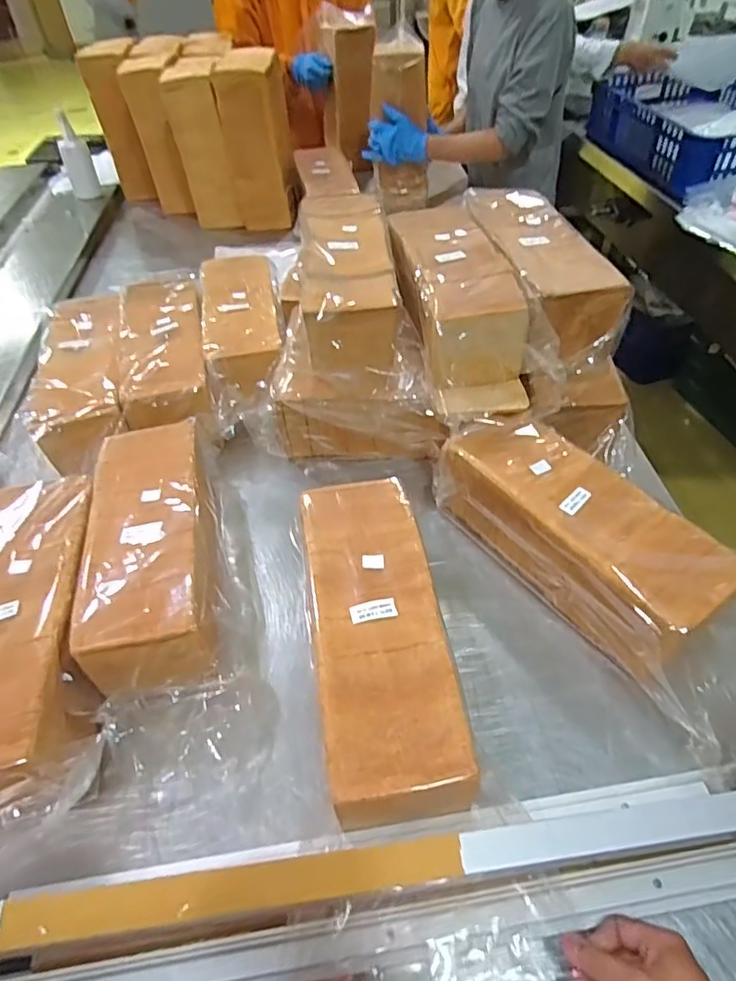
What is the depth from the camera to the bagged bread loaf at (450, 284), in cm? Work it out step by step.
Edges: (433, 207), (492, 386)
Actual size across the line of sight ≈ 28.5 cm
Apparent size = √((492 - 433)² + (386 - 207)²) = 188 px
Focal length ≈ 560 px
Depth = focal length × actual size / apparent size = 560 × 28.5 / 188 = 84.9 cm
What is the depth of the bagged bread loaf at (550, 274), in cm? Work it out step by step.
Edges: (469, 189), (575, 356)
Actual size across the line of sight ≈ 31.2 cm
Apparent size = √((575 - 469)² + (356 - 189)²) = 198 px
Depth = focal length × actual size / apparent size = 560 × 31.2 / 198 = 88.2 cm
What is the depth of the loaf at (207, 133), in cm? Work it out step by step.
Edges: (186, 57), (213, 230)
Actual size across the line of sight ≈ 43.1 cm
Apparent size = √((213 - 186)² + (230 - 57)²) = 175 px
Depth = focal length × actual size / apparent size = 560 × 43.1 / 175 = 137.9 cm
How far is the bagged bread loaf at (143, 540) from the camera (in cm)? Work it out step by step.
Edges: (145, 428), (145, 691)
Actual size across the line of sight ≈ 31.9 cm
Apparent size = 691 - 428 = 263 px
Depth = focal length × actual size / apparent size = 560 × 31.9 / 263 = 67.9 cm
